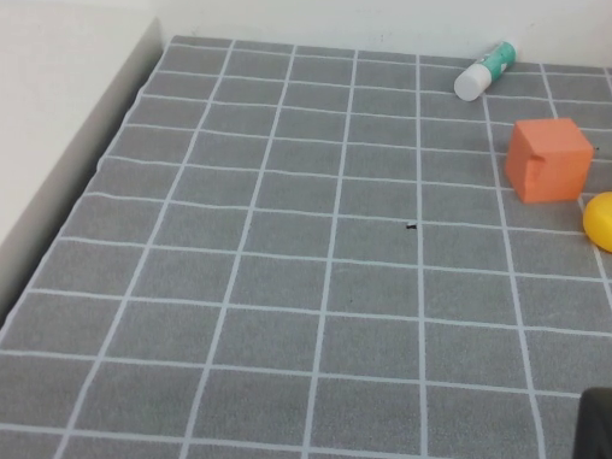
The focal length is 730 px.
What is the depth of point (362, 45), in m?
0.596
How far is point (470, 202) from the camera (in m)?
0.444
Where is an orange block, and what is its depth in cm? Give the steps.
Position in the image: (551, 153)
Edges: (506, 160), (590, 160)
Size in pixels = 590 − 506 = 84 px
Physical size ≈ 5.1 cm
Distance from the camera = focal length × physical size / size in pixels = 730 × 5.1 / 84 = 44.3 cm
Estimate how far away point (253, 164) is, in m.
0.468
